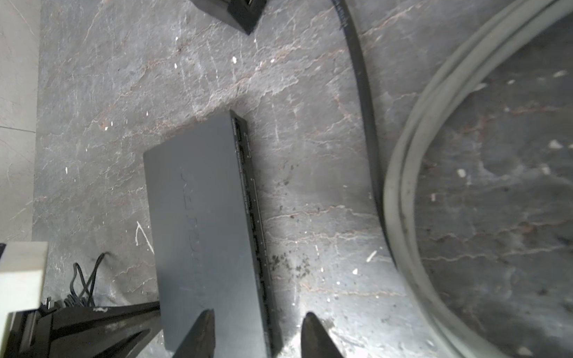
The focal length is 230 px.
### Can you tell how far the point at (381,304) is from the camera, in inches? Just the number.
5.4

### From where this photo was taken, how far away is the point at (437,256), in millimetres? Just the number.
128

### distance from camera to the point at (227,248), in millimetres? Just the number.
156

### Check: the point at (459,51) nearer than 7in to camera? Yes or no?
Yes.

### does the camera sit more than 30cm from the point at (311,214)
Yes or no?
No.

